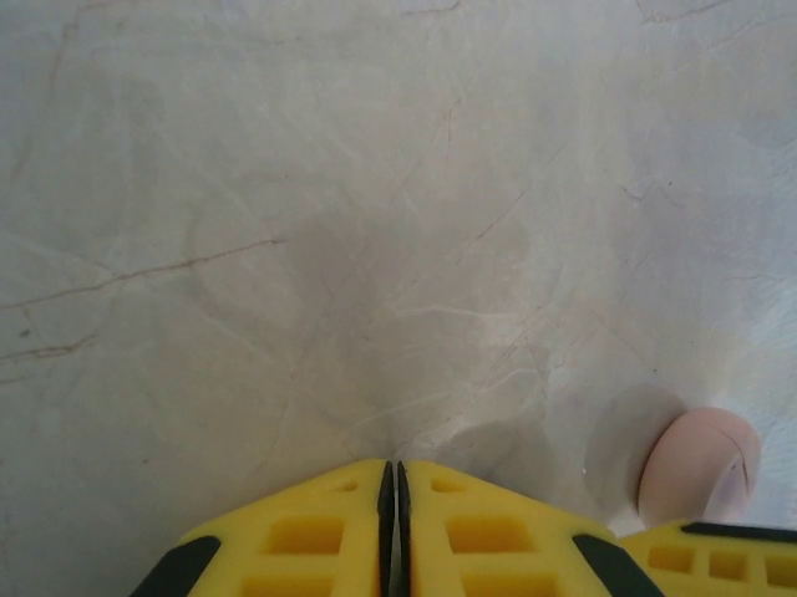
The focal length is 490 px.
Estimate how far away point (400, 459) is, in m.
0.094
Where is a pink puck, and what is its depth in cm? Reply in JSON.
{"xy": [699, 467], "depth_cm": 14.5}
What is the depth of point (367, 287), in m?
0.081
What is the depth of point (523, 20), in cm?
8.7
